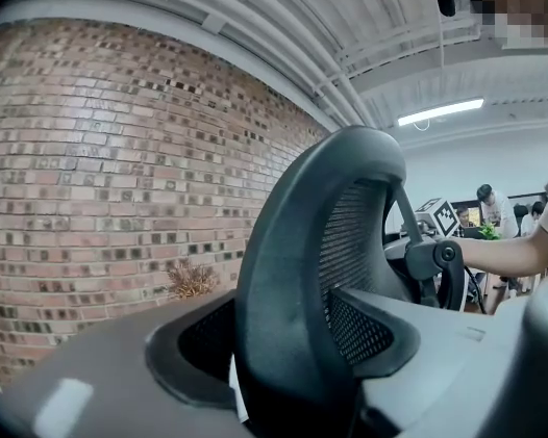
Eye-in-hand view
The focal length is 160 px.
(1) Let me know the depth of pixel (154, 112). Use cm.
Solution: 59.9 cm
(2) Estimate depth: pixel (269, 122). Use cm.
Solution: 113.5 cm
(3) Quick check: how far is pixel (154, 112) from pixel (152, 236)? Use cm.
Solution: 60.6 cm
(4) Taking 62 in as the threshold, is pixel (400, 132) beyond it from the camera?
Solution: yes
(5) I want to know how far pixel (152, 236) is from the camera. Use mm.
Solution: 609 mm
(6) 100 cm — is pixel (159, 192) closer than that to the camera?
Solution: yes
